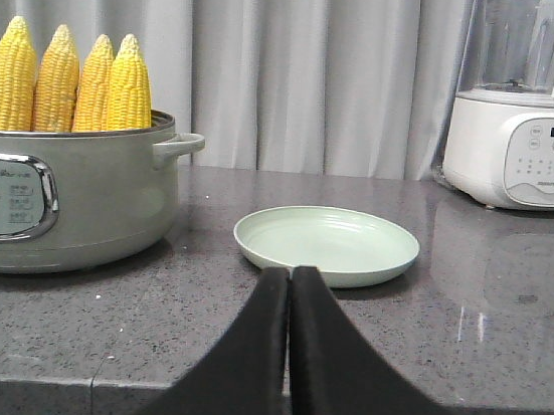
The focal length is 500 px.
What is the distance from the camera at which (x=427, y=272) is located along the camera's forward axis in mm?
533

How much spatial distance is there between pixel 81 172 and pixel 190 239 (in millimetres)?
178

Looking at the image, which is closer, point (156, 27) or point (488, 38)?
point (488, 38)

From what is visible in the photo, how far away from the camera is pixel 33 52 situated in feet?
1.82

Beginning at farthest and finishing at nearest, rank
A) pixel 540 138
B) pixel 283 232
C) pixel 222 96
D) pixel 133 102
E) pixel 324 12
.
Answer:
pixel 222 96, pixel 324 12, pixel 540 138, pixel 283 232, pixel 133 102

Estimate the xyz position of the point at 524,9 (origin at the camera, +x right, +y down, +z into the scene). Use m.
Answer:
(0.374, -0.300, 0.744)

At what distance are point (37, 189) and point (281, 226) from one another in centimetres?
27.0

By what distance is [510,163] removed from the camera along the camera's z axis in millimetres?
721

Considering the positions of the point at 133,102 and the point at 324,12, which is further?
the point at 324,12

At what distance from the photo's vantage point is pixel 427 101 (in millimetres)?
914

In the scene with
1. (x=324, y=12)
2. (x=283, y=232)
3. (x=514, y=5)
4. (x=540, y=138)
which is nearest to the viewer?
(x=283, y=232)

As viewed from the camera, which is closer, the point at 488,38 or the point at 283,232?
the point at 283,232

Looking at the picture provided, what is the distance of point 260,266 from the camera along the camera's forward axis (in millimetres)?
489

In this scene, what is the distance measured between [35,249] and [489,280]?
1.413 feet

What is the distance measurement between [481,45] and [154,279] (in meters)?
0.65

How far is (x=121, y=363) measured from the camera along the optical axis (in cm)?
35.8

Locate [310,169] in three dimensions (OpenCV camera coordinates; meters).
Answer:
(0.063, -0.072, 0.950)

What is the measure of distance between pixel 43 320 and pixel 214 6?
66.2cm

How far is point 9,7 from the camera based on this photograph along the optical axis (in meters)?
0.90

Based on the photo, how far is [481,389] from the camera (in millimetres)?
352

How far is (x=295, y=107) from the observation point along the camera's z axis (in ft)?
3.04

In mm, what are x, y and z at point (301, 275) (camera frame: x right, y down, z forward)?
(5, 15, 113)

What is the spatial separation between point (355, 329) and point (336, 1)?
0.88 meters
